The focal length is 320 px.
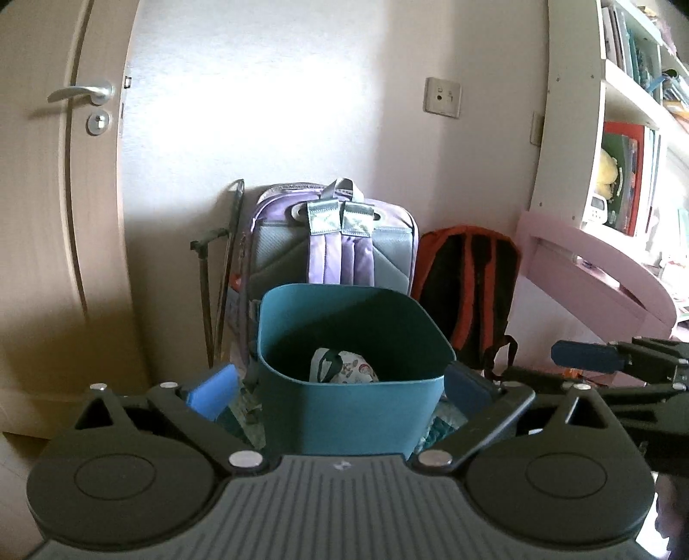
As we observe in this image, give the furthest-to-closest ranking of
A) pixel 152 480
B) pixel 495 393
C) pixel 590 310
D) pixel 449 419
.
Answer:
1. pixel 449 419
2. pixel 590 310
3. pixel 495 393
4. pixel 152 480

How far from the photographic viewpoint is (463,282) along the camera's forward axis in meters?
0.679

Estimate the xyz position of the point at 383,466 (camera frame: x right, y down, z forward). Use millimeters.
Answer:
(8, 36, 58)

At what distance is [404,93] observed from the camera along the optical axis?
23.25 inches

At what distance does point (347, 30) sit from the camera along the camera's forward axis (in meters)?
0.520

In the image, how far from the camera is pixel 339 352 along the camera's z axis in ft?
1.544

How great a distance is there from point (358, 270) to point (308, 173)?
26.6 cm

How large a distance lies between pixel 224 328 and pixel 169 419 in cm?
67.4

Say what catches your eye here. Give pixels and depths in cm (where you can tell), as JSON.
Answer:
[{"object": "teal trash bin", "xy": [352, 413], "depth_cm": 29.8}, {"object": "purple backpack", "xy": [336, 245], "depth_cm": 49.5}, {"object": "pink desk", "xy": [603, 275]}, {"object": "crumpled patterned wrapper", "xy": [345, 365], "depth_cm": 43.4}, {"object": "door", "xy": [55, 216]}, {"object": "orange-black backpack", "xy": [470, 284], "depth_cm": 68.1}]

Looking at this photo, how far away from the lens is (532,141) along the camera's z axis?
64.3cm

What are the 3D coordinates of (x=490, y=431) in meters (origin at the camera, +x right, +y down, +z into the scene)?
(0.036, 0.035, 0.066)

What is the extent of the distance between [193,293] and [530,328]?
96.4 centimetres

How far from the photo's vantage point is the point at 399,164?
656mm

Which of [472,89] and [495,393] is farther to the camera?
[472,89]

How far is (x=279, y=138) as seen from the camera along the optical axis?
0.609m

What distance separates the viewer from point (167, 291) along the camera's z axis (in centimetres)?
71.3

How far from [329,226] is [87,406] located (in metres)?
0.441
